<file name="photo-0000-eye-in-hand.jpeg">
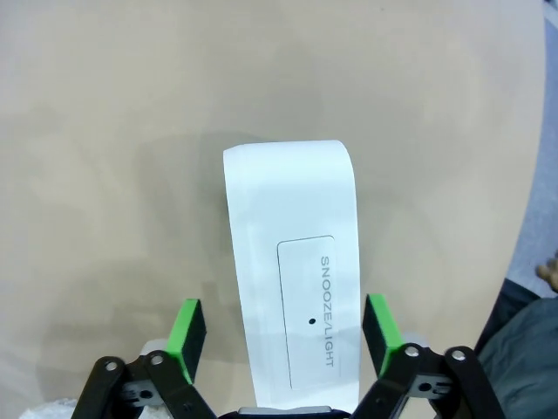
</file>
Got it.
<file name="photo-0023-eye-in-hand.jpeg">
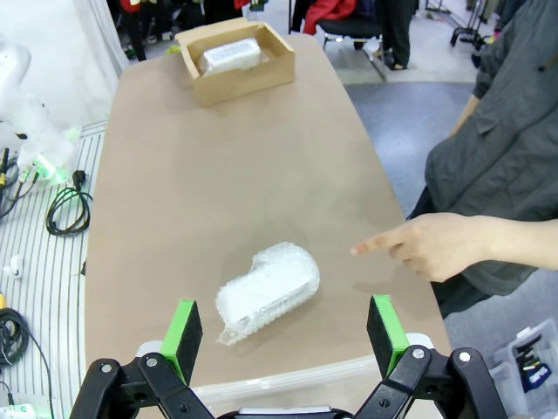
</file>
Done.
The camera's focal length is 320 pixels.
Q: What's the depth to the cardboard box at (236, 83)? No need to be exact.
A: It's 0.69 meters away.
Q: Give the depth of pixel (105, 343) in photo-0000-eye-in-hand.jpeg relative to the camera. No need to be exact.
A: Maybe 0.19 meters.
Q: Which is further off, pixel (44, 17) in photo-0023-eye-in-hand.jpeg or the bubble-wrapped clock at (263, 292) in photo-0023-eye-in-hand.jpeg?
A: Pixel (44, 17) in photo-0023-eye-in-hand.jpeg is more distant.
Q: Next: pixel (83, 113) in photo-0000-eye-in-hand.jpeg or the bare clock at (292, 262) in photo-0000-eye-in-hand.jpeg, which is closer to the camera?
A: That's the bare clock at (292, 262) in photo-0000-eye-in-hand.jpeg.
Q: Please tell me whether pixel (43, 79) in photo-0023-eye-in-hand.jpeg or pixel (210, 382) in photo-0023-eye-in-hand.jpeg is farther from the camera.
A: Pixel (43, 79) in photo-0023-eye-in-hand.jpeg sits farther back.
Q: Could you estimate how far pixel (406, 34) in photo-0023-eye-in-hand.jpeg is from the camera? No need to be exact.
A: Roughly 2.07 meters from the viewpoint.
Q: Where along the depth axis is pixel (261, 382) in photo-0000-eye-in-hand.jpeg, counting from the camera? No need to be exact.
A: Roughly 0.12 meters from the viewpoint.
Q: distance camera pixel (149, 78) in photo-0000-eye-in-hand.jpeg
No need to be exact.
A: Around 0.17 meters.
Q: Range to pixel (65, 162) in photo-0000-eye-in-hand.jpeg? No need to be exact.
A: Estimated at 0.17 meters.
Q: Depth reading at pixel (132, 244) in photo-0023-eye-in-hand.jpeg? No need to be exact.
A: I'd estimate 0.54 meters.
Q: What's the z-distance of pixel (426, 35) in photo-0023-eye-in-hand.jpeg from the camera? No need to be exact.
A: It's roughly 2.66 meters from the lens.
